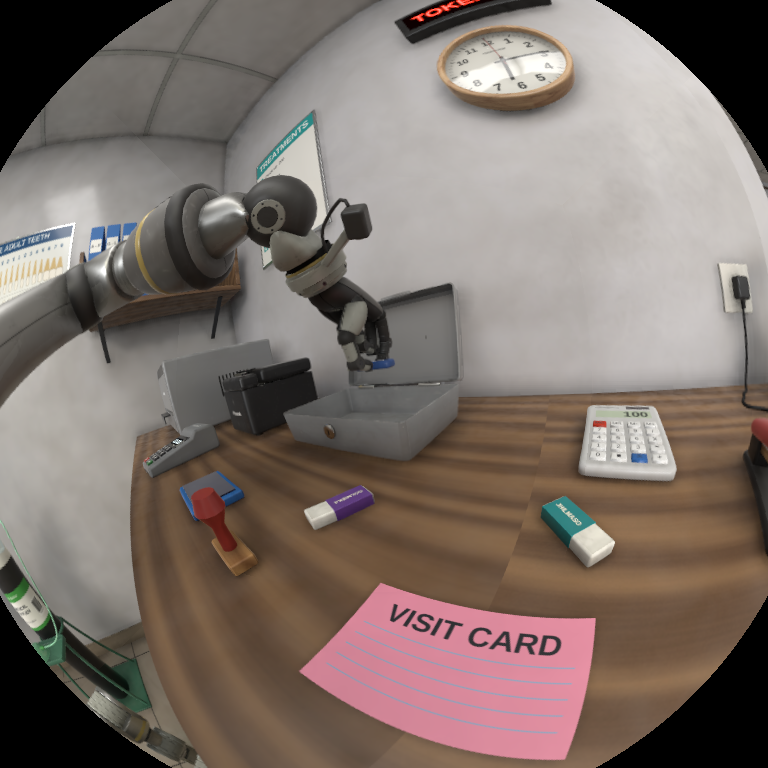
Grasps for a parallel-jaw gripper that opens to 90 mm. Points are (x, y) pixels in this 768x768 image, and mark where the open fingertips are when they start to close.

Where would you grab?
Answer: [[301, 528], [379, 494]]

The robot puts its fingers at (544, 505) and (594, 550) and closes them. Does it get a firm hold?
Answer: No

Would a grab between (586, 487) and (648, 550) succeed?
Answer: No

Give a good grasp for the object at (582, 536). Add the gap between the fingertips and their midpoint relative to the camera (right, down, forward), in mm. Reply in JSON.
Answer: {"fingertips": [[548, 546], [597, 520]], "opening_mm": 44, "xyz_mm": [126, 99, 123]}

